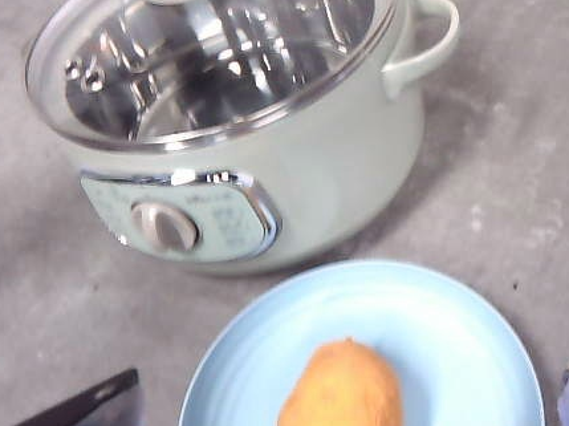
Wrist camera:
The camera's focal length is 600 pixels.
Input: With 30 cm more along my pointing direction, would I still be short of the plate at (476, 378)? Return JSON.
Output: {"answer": false}
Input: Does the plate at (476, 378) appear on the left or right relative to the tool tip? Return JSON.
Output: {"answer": "right"}
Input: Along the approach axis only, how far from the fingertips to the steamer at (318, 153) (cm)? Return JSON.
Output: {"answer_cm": 22.9}
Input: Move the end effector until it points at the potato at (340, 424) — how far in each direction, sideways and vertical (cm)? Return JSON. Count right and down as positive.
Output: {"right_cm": -0.6, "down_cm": 10.4}
